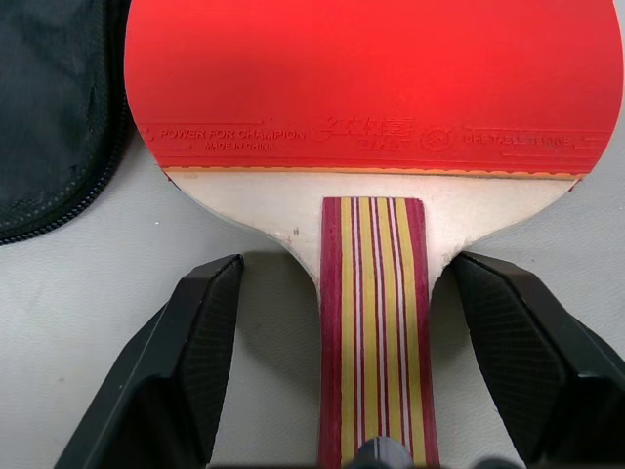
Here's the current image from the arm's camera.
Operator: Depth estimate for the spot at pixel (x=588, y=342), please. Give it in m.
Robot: 0.062 meters
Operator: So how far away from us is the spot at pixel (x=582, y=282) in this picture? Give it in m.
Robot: 0.108 meters
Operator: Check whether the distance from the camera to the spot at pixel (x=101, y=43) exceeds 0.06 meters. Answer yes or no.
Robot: yes
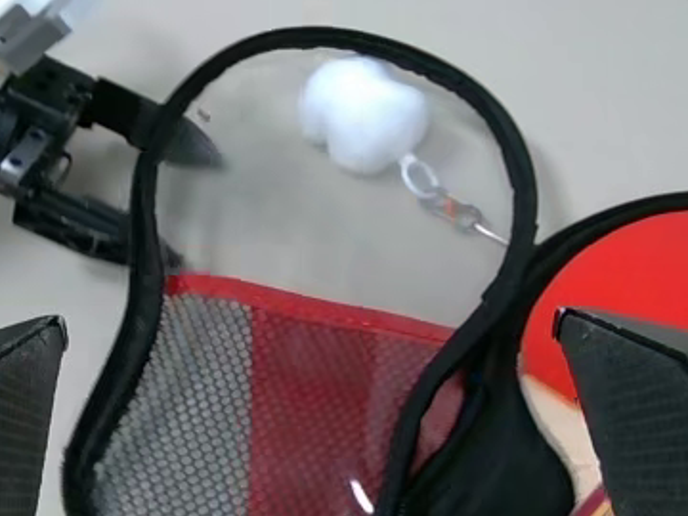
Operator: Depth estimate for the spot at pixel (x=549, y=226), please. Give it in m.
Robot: 0.368 meters
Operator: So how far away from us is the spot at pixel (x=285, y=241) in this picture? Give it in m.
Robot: 0.356 meters
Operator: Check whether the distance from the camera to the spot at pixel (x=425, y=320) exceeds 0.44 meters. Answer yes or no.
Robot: no
